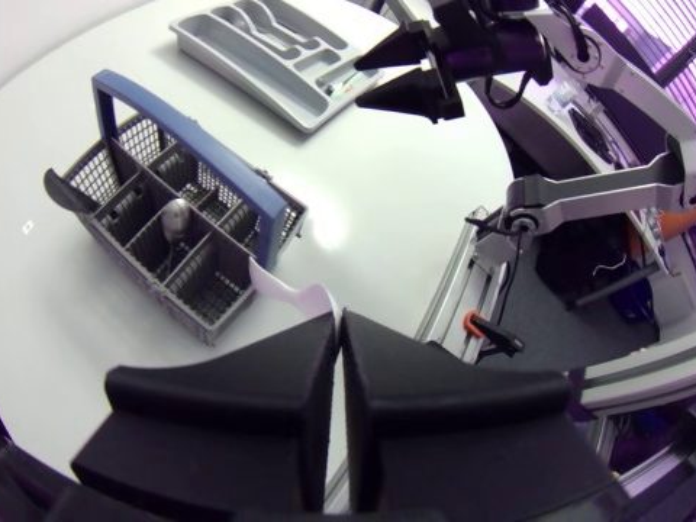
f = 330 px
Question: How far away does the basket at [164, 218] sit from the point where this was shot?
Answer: Approx. 0.257 metres.

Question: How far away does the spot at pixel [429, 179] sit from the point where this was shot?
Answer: Approx. 0.570 metres.

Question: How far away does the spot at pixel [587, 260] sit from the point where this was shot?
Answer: Approx. 1.443 metres.

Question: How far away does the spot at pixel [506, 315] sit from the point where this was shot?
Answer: Approx. 1.511 metres.

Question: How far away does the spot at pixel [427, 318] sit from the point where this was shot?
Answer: Approx. 0.444 metres.

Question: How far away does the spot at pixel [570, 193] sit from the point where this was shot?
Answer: Approx. 0.374 metres.

